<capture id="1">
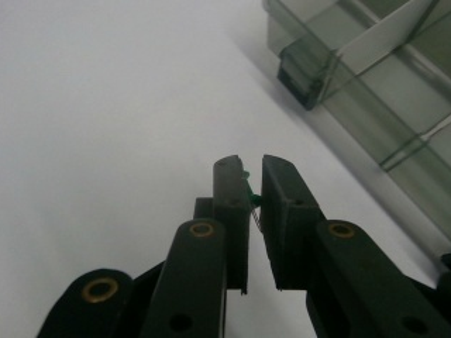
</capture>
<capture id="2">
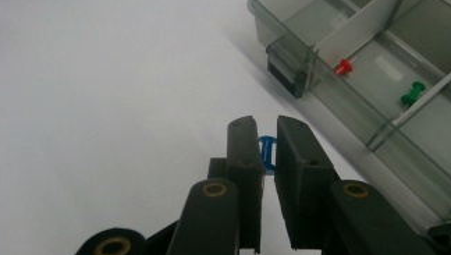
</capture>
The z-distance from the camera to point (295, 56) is 14.8 centimetres.
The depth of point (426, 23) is 15.3 centimetres.
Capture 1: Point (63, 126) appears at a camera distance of 17.8 centimetres.
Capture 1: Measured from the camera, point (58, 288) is 15.1 centimetres away.
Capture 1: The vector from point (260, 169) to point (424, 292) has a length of 10.5 centimetres.
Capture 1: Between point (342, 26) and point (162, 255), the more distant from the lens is point (342, 26).
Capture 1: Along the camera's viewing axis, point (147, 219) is 15.8 centimetres out.
